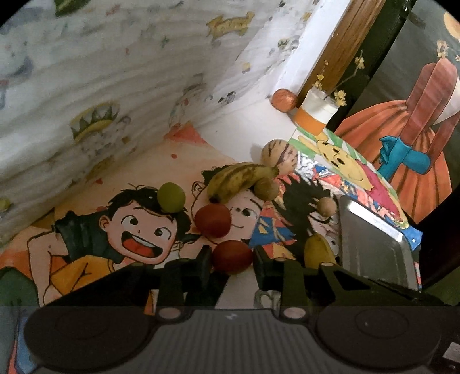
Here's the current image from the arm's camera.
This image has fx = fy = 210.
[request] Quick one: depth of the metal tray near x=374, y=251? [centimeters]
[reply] 28.0
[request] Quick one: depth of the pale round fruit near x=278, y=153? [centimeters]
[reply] 26.8
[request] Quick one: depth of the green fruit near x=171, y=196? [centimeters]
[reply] 18.3
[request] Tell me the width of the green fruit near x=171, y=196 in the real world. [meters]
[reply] 0.025
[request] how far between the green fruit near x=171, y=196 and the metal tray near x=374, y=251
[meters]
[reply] 0.311
